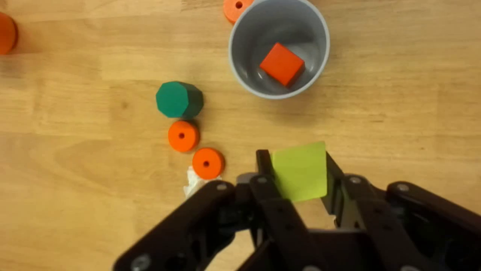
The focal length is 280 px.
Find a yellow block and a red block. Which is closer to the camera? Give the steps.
Yellow block: at (302, 172), depth ~ 14.1 cm
Red block: at (282, 64), depth ~ 25.6 cm
Comparison: 14.1 < 25.6
Answer: yellow block
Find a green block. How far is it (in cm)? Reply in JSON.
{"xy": [174, 99], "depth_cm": 28.4}
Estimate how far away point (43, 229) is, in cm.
39.9
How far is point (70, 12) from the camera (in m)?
0.356
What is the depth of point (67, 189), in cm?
38.1
